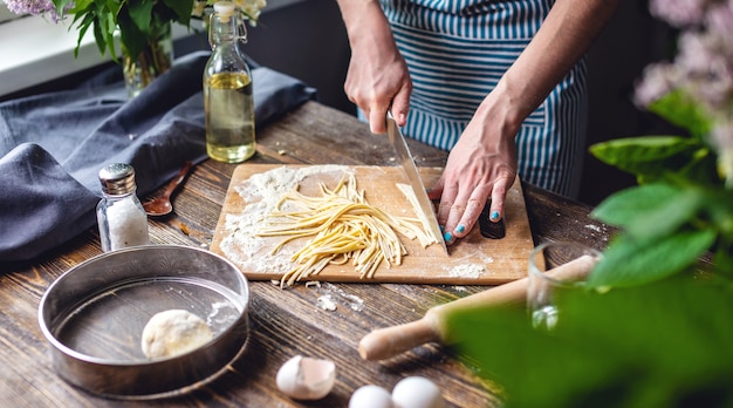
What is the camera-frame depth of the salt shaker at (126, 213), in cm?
129.7
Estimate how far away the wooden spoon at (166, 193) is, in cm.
150.5
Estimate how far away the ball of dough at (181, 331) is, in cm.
105.4
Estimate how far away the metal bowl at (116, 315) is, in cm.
116.0
